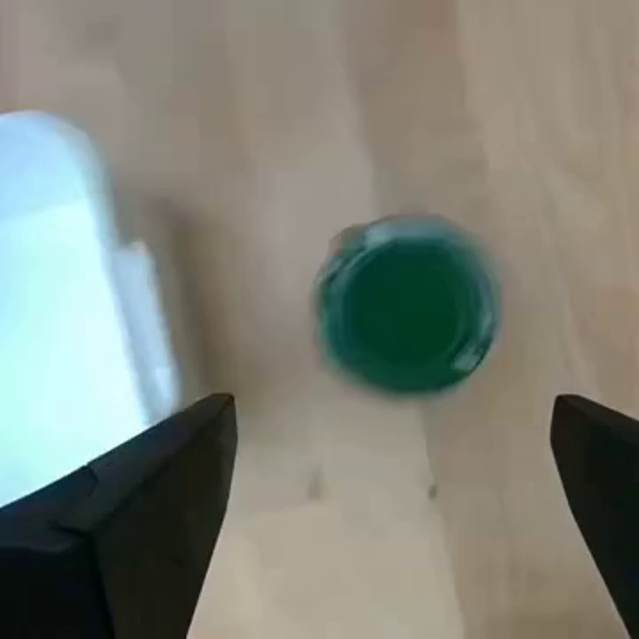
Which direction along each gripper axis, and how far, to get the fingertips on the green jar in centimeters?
Right 0.4 cm, up 1.2 cm, forward 3.5 cm
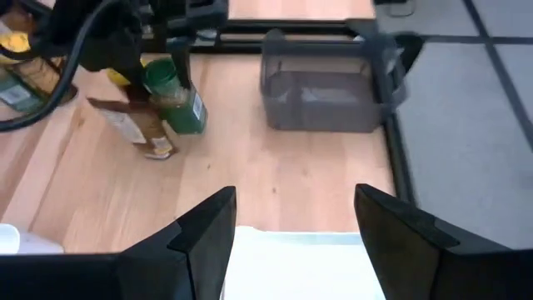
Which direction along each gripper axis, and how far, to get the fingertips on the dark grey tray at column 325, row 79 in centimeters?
Right 8.7 cm, up 0.6 cm, forward 39.1 cm
